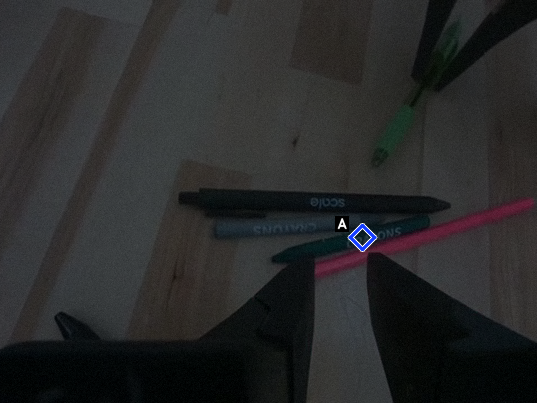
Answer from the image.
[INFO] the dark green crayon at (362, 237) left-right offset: Right by 0.018 m
